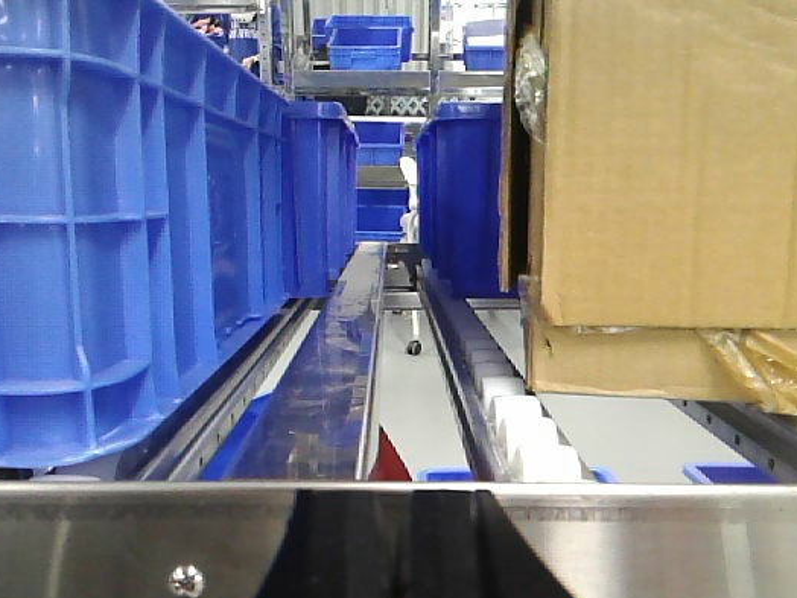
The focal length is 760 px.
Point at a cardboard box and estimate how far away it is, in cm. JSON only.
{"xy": [698, 189], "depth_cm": 32.8}
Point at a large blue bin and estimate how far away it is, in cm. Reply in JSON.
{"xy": [320, 140], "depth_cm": 64.1}
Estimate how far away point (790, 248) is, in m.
0.330
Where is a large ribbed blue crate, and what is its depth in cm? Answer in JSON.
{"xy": [93, 171], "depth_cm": 25.1}
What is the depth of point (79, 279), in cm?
24.6
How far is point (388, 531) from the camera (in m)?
0.095
